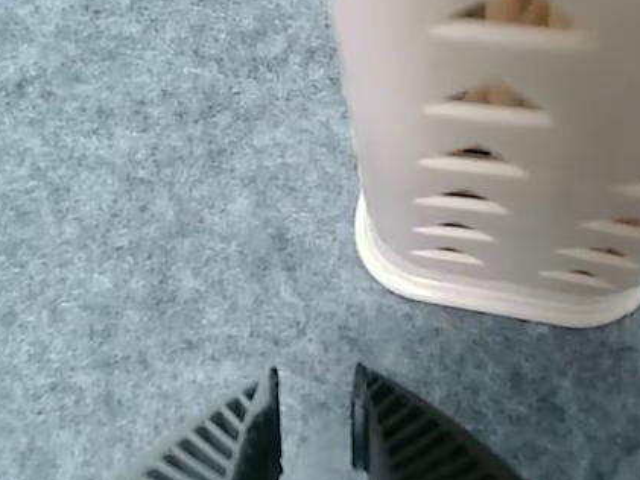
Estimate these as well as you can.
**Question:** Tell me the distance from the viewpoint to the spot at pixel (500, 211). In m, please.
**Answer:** Approx. 0.102 meters

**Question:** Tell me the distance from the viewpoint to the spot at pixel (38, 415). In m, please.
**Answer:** Approx. 0.150 meters

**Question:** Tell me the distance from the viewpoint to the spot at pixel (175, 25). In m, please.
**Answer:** Approx. 0.169 meters

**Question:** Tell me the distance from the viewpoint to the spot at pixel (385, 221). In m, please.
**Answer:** Approx. 0.120 meters

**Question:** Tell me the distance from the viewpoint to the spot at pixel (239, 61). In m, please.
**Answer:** Approx. 0.166 meters

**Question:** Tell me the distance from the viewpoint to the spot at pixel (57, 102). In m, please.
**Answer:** Approx. 0.166 meters

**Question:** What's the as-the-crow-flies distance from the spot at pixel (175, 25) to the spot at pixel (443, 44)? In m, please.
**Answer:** Approx. 0.118 meters

